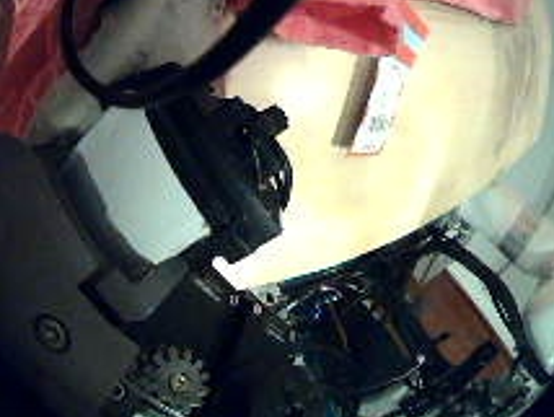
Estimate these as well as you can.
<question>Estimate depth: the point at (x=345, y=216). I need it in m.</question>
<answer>0.155 m</answer>
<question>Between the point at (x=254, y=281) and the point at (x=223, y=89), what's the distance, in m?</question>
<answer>0.170 m</answer>
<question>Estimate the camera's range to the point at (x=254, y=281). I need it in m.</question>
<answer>0.194 m</answer>
